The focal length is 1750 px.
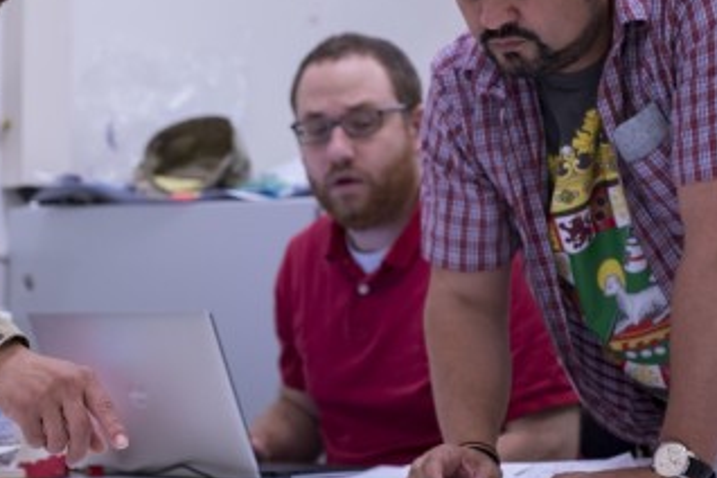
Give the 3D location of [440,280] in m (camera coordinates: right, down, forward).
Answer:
(0.10, 0.05, 2.13)

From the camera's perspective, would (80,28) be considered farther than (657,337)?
Yes

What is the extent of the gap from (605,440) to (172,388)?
2.72 feet

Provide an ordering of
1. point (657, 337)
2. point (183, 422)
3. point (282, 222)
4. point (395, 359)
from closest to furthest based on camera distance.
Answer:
point (657, 337), point (183, 422), point (395, 359), point (282, 222)

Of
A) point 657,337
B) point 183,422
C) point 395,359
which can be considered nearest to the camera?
point 657,337

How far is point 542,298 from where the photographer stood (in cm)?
210

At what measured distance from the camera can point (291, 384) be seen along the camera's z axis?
304 cm

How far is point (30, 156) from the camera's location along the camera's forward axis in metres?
3.79

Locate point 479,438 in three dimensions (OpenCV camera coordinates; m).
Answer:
(0.14, 0.23, 2.06)

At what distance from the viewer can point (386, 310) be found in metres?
2.86

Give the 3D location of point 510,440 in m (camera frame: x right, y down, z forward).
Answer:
(0.23, 0.30, 2.65)

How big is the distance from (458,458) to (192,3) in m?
2.37

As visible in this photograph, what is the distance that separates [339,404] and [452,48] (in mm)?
953

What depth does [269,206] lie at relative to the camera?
134 inches

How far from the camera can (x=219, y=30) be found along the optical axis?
4151 mm

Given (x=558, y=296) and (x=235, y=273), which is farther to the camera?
(x=235, y=273)

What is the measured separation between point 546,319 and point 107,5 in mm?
2091

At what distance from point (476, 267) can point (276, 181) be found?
1.50 m

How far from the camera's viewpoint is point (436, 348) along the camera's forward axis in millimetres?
2132

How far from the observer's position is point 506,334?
214 centimetres

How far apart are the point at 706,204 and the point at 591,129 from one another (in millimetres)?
205

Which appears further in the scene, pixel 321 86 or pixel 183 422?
pixel 321 86

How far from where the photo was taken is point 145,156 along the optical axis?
369cm
